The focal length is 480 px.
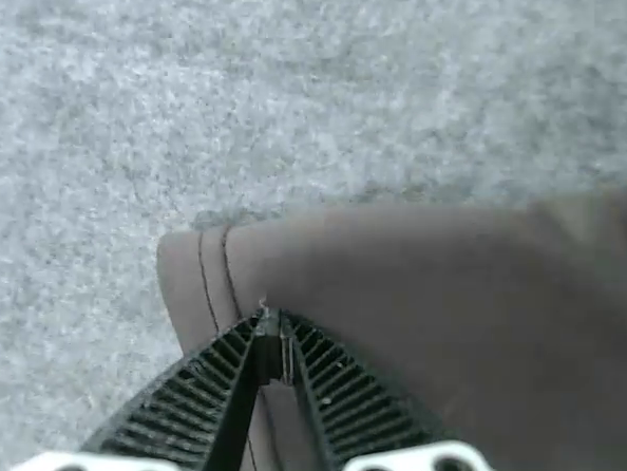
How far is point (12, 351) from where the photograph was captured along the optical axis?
148 millimetres

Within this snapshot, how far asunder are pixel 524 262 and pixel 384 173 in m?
0.041

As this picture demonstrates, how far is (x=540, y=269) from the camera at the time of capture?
12.1 centimetres

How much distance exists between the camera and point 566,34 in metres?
0.122

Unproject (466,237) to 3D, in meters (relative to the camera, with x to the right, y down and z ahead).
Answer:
(0.038, 0.000, 0.122)

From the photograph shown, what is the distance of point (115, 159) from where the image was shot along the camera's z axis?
0.136 m

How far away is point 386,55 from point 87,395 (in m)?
0.133

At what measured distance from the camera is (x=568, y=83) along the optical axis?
4.84 inches

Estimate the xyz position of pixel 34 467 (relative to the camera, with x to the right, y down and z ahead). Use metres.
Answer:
(-0.042, 0.035, 0.071)

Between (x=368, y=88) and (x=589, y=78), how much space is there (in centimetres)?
5.4

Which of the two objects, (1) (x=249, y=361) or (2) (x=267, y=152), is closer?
(1) (x=249, y=361)

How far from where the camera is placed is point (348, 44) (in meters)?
0.126

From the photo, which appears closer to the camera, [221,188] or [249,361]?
[249,361]

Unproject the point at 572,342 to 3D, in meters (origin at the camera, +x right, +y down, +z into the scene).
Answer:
(0.065, 0.027, 0.124)

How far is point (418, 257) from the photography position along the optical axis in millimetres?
124

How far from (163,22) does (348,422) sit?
112mm

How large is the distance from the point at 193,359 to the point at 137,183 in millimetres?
59

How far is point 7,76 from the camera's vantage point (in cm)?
13.6

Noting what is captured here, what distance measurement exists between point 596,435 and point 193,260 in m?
0.115

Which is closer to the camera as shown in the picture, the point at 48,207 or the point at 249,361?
the point at 249,361

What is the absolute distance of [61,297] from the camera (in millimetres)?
144
